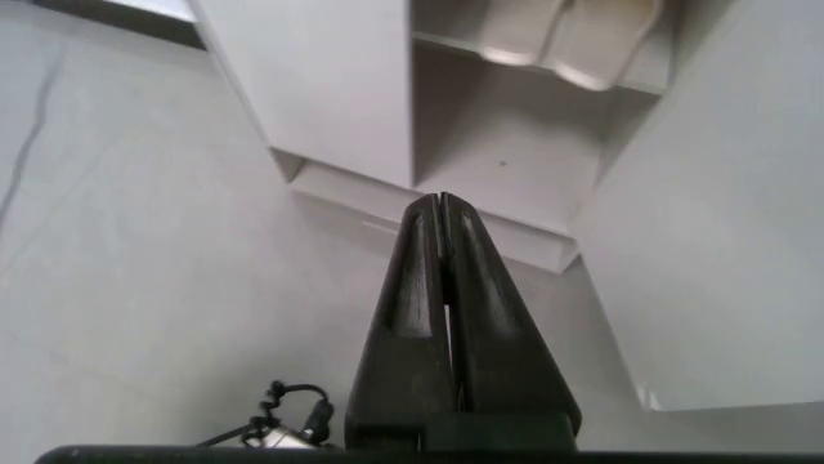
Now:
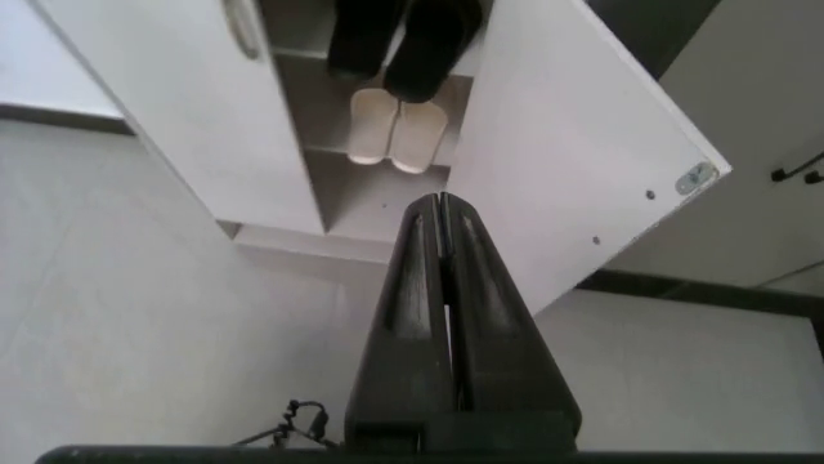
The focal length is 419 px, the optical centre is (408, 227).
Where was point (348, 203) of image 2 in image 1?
[450, 151]
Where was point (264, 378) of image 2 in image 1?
[298, 366]
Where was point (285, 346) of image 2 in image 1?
[332, 329]
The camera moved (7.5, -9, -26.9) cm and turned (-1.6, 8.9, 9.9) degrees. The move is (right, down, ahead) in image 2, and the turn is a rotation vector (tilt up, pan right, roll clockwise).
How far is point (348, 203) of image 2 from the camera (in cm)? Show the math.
Same point in image 1: (450, 151)
Lens distortion: small
With the camera's turn undone = (450, 151) rotated by (1.6, -8.9, -9.9) degrees = (370, 138)
Parallax in y = 138 - 203 = -65 px
Pixels from centre = 138 - 227 = -89 px
Depth = (focal length * move down - pixels from centre * move ahead) / parallax = (419 * (-9) - (-89) * (-26.9)) / (-65) = (-3771 - 2394.1) / (-65) = -6165.1 / (-65) = 94.8 cm
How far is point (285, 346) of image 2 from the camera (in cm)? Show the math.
Same point in image 1: (332, 329)
Lens distortion: small
With the camera's turn undone = (332, 329) rotated by (1.6, -8.9, -9.9) degrees = (282, 338)
Parallax in y = 338 - 346 = -8 px, too small to triangulate
Depth: about 98.8 cm
